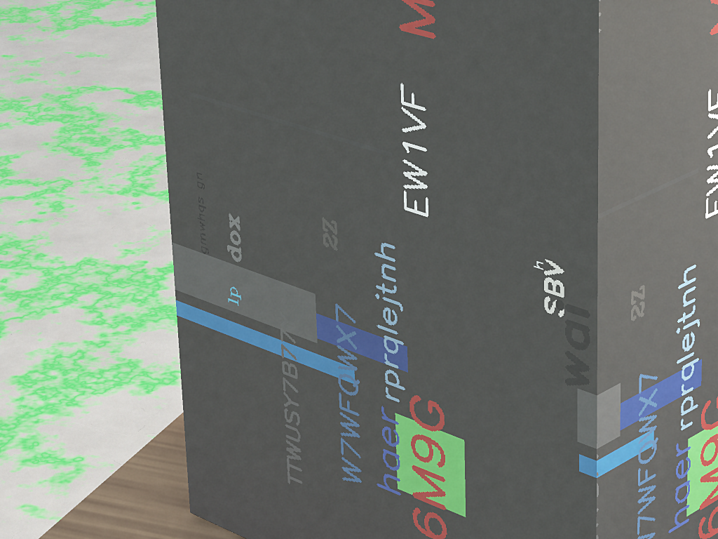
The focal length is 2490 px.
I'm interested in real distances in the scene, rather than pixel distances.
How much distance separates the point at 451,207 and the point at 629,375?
0.066 m

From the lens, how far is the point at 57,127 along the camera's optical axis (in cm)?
297.6

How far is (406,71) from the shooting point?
0.672 metres

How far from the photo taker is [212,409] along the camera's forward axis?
77.9cm

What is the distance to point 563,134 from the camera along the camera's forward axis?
63.9 cm

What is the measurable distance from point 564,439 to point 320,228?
9.8 cm

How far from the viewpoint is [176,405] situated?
227.3cm

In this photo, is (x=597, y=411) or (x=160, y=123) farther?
(x=160, y=123)

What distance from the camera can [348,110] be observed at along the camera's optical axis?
69.3cm

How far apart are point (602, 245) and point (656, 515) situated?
0.304 feet

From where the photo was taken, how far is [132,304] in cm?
248.6

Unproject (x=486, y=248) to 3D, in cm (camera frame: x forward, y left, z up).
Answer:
(67.2, -3.4, 0.6)

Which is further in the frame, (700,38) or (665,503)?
(665,503)

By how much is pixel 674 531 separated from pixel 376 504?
0.090 metres

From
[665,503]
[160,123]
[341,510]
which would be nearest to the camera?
[665,503]

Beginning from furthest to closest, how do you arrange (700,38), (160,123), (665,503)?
(160,123), (665,503), (700,38)

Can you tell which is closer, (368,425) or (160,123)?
(368,425)

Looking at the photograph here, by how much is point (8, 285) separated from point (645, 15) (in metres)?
1.958

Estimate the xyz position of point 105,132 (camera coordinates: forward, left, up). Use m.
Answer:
(2.954, 0.300, 0.162)

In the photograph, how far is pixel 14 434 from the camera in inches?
87.74

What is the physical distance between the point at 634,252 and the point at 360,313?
0.314 feet

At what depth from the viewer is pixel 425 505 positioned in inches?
28.42

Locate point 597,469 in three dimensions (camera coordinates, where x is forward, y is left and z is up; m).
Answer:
(0.668, -0.064, -0.053)
